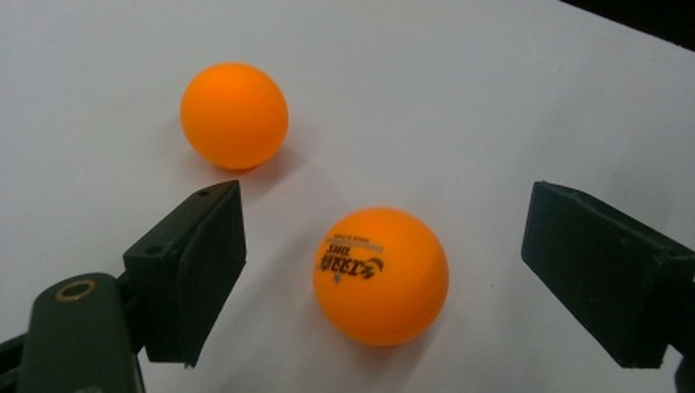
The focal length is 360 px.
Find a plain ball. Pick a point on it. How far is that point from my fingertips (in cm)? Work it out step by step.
Where the fingertips would meet: at (379, 202), depth ≈ 11.2 cm
Plain ball: at (233, 115), depth ≈ 12.4 cm
Forward = object depth - fingertip depth = 12.4 - 11.2 = 1.2 cm
Right of the fingertips ≈ -5.0 cm
Down from the fingertips ≈ -3.0 cm
Distance = √(forward² + right² + down²) = √(1.2² + (-5.0)² + (-3.0)²) = 6.0 cm
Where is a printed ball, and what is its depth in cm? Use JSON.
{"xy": [381, 274], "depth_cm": 8.9}
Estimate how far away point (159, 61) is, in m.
0.18
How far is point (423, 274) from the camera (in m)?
0.09
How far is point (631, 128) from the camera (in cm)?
19.9
